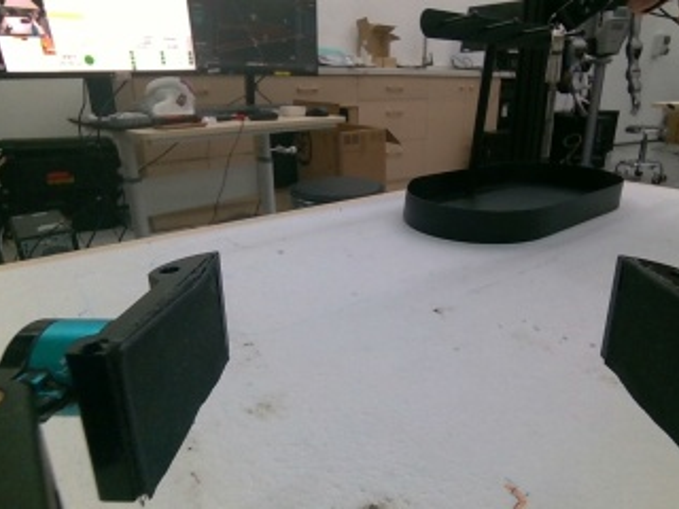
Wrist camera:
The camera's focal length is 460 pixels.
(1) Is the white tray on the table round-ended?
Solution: Its ends are rounded, but it's black.
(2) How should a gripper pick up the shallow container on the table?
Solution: Pinch its thin side wall from above and lift it level.
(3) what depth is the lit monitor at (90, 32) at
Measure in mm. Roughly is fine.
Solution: 1402
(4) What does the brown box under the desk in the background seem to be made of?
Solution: It seems to be made of cardboard.
